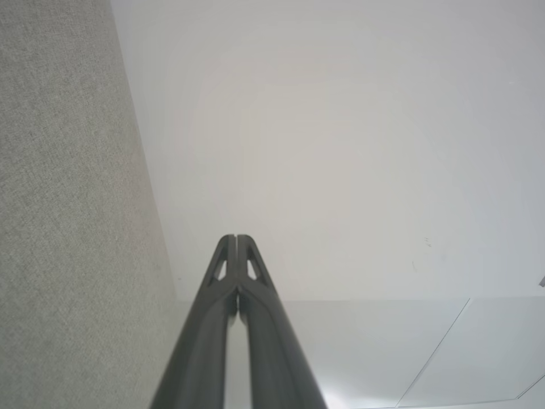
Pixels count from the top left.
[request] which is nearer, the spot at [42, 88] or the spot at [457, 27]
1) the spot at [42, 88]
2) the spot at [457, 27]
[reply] 1
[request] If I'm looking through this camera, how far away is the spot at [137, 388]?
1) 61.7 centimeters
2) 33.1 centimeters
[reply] 2
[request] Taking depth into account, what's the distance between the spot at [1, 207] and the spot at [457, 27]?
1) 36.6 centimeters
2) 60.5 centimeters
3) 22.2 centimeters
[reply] 2
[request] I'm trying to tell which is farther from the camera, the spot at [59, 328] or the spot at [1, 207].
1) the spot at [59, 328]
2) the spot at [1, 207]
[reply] 1
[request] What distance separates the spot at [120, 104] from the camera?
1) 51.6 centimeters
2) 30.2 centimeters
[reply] 2
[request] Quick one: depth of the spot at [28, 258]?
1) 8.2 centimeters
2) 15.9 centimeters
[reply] 2
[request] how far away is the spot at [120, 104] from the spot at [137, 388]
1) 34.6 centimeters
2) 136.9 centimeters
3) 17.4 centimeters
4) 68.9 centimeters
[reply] 1
